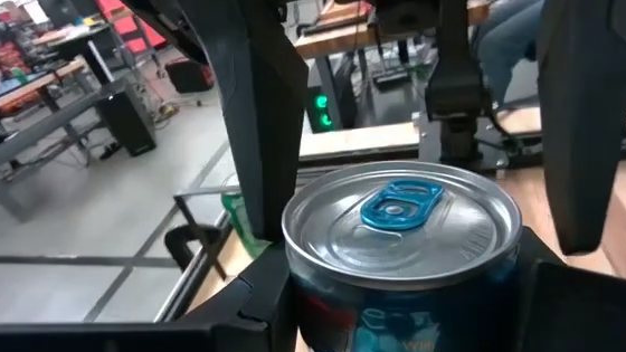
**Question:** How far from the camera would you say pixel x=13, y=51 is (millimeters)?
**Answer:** That's 3368 millimeters.

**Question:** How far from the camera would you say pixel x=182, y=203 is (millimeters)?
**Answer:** That's 390 millimeters.

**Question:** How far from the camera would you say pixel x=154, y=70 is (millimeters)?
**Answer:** That's 5103 millimeters.

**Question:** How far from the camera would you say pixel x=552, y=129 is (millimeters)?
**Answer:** That's 78 millimeters.

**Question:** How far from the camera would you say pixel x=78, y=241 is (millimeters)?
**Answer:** That's 2327 millimeters.

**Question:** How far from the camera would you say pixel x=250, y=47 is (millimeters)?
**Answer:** That's 97 millimeters.

